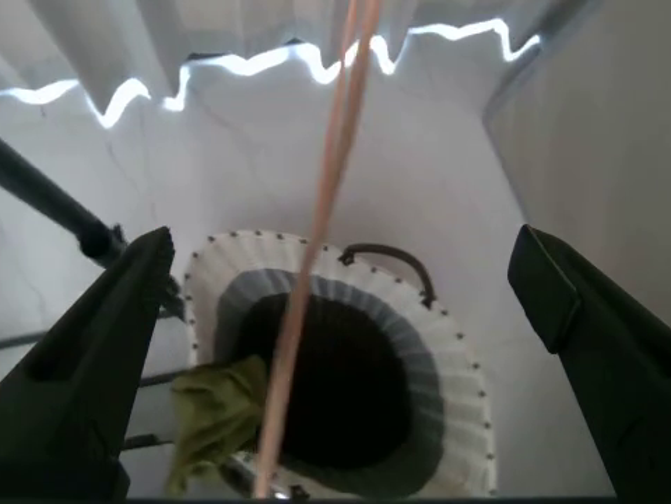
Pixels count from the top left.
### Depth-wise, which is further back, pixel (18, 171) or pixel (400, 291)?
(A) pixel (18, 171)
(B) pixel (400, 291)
B

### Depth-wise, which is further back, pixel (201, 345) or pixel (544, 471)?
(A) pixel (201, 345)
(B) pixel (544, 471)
B

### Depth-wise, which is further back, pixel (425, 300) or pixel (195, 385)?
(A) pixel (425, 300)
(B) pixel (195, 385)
A

